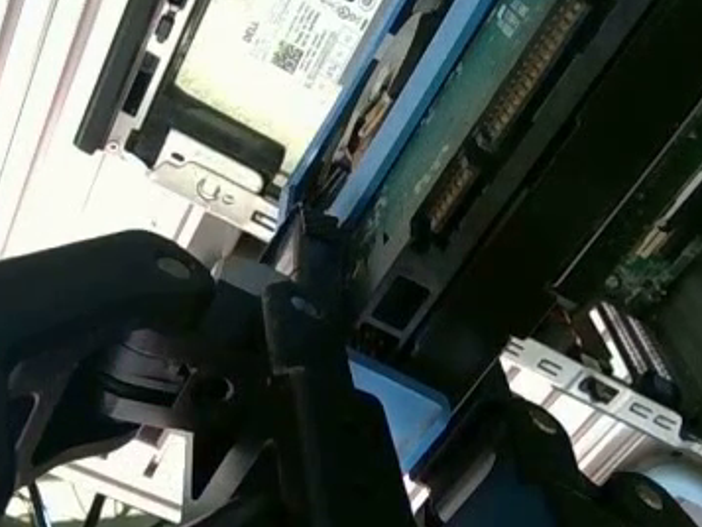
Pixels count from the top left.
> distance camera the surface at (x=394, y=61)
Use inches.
7.0
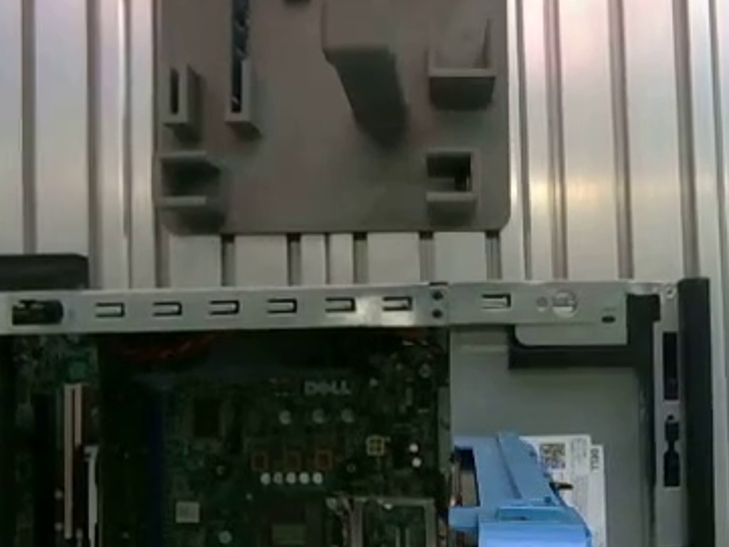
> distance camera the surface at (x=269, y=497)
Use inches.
18.1
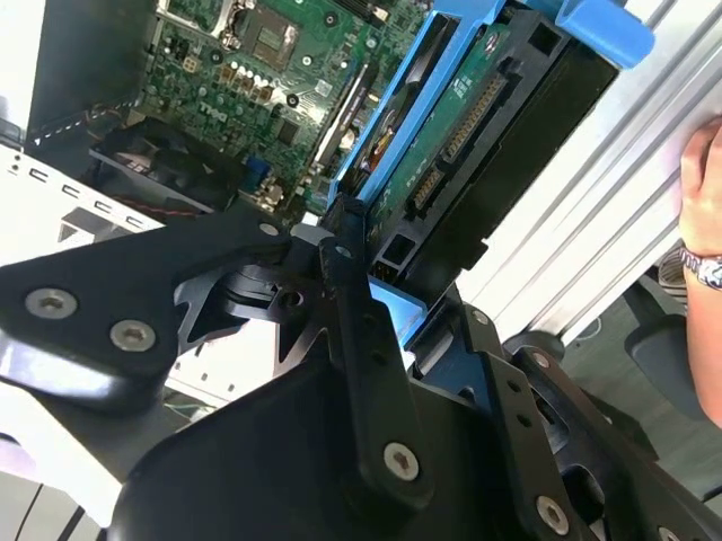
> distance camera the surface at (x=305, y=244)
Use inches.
4.8
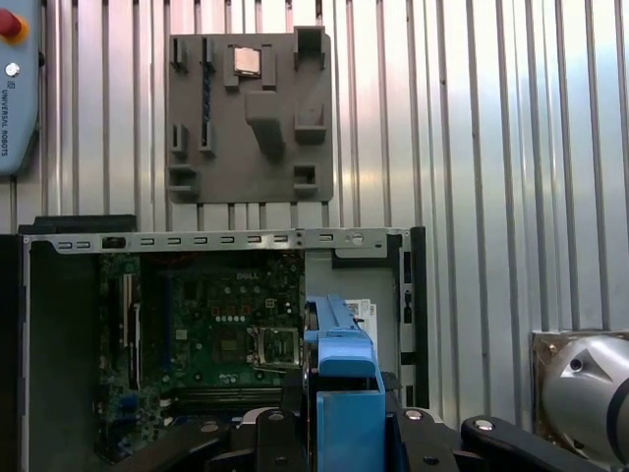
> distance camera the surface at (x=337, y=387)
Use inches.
4.9
